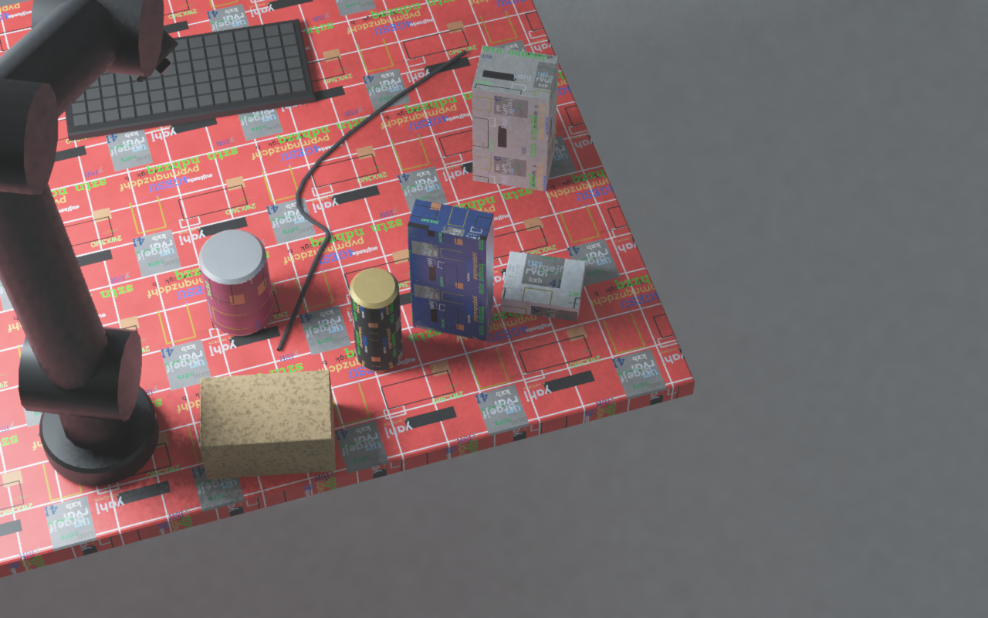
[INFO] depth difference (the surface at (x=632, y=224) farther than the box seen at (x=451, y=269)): 136 centimetres.
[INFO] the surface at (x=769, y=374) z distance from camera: 340 centimetres.
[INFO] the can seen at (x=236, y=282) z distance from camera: 223 centimetres.
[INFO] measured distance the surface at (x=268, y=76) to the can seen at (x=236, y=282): 38 centimetres.
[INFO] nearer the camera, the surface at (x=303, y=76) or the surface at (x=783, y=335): The surface at (x=303, y=76).
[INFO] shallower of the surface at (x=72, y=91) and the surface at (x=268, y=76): The surface at (x=72, y=91).
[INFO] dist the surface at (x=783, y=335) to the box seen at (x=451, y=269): 135 centimetres.
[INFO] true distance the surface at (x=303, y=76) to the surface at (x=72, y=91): 71 centimetres.
